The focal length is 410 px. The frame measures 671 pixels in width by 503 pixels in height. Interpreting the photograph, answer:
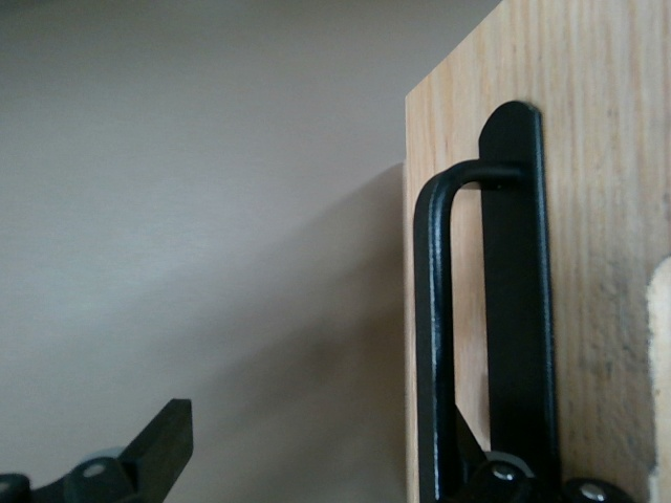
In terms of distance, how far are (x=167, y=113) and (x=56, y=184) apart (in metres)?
0.105

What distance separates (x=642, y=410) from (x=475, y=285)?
6.6cm

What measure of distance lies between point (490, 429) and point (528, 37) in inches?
5.28

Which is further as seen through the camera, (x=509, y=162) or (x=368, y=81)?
(x=368, y=81)

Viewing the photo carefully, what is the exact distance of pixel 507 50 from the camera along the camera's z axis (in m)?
0.143

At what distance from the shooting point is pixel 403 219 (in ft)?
1.301

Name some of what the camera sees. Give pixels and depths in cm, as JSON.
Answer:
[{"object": "handle", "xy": [434, 336], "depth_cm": 11.3}]

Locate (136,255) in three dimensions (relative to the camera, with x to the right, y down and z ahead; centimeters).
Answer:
(-16.7, -0.2, 33.5)

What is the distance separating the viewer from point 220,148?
356 millimetres

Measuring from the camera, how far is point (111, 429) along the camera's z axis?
0.324 metres

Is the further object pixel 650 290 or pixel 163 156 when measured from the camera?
pixel 163 156

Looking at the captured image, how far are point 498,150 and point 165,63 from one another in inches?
12.49

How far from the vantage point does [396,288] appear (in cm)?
39.1

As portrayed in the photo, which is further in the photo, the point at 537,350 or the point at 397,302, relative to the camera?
the point at 397,302

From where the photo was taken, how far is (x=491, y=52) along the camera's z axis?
15.2 centimetres

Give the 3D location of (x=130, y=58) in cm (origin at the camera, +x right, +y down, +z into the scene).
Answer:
(-17.5, -16.8, 34.0)

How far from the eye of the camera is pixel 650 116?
9.7 cm

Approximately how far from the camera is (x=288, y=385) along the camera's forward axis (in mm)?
361
